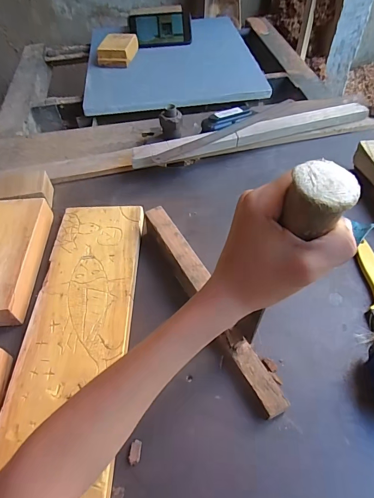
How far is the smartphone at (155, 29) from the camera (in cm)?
89.4
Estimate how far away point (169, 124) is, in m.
0.57
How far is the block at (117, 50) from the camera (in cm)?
83.9
